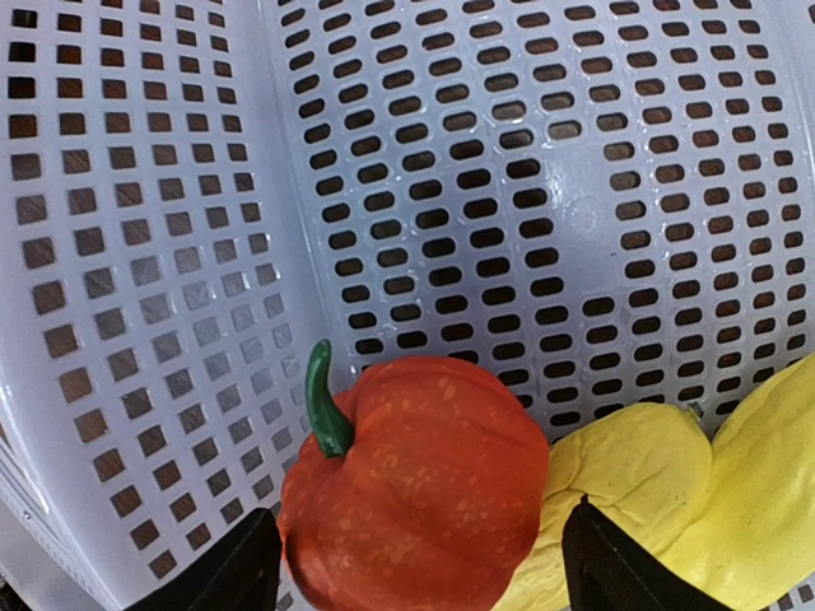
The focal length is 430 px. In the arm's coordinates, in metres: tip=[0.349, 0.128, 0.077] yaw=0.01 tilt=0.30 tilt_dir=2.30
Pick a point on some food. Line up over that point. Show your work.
Food: pixel (420, 516)
Spot straight below the gripper: (420, 534)
Error right in the picture ≈ 0.002 m
Error up in the picture ≈ 0.013 m
Picture right, in the arm's axes = (cos(yaw), sin(yaw)) = (cos(0.01), sin(0.01)) = (1.000, 0.010)
Picture up, in the arm's axes = (-sin(yaw), cos(yaw)) = (-0.010, 1.000)
Move = error right * picture right + error up * picture up = 0.002 * (1.000, 0.010) + 0.013 * (-0.010, 1.000) = (0.002, 0.013) m
New position = tip + move = (0.349, 0.128) + (0.002, 0.013) = (0.351, 0.141) m
Distance to move = sqrt(0.002^2 + 0.013^2) = 0.013 m
Lined up before the move (within 0.02 m)? 0.013 < 0.02, so yes
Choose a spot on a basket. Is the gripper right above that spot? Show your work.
Basket: pixel (553, 194)
Spot straight below the gripper: (420, 534)
Error right in the picture ≈ 0.032 m
Error up in the picture ≈ 0.080 m
Picture right, in the arm's axes = (cos(yaw), sin(yaw)) = (cos(0.01), sin(0.01)) = (1.000, 0.010)
Picture up, in the arm's axes = (-sin(yaw), cos(yaw)) = (-0.010, 1.000)
Move = error right * picture right + error up * picture up = 0.032 * (1.000, 0.010) + 0.080 * (-0.010, 1.000) = (0.031, 0.080) m
New position = tip + move = (0.349, 0.128) + (0.031, 0.080) = (0.380, 0.208) m
Distance to move = sqrt(0.031^2 + 0.080^2) = 0.086 m
Lined up (within 0.02 m)? 0.086 >= 0.02, so no
